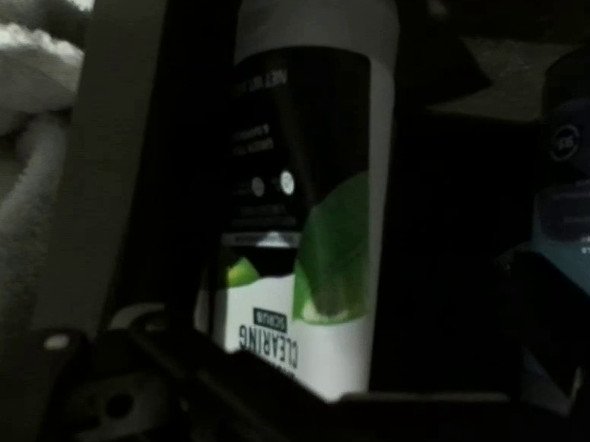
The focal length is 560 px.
pixel x=261, y=422 camera range:
8.2 cm
the dark panel @ x=103, y=131 depth estimate:
13.3 cm
estimated depth of pixel x=354, y=240:
13.2 cm
viewer distance to the tube @ x=328, y=191:
13.2 cm
depth at pixel x=274, y=69:
13.9 cm
